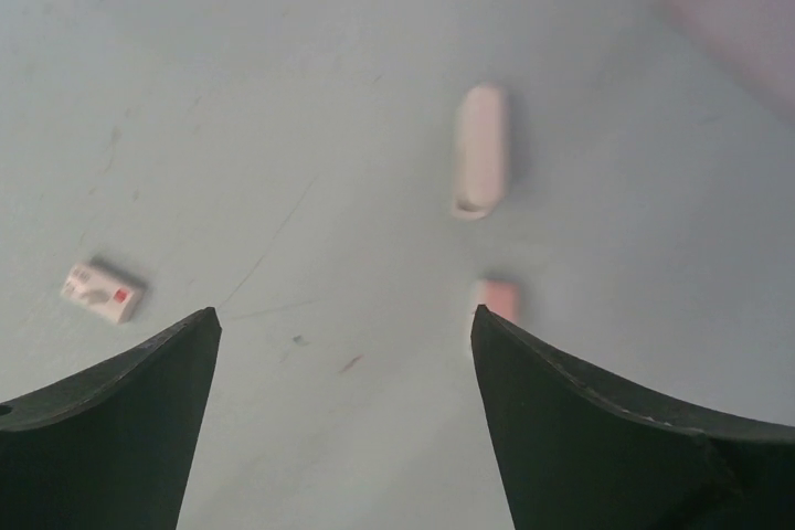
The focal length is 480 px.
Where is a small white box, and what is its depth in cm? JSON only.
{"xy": [95, 289], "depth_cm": 38.8}
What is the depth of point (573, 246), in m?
0.412
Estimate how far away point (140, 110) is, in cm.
41.6
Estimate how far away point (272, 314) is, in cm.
39.7
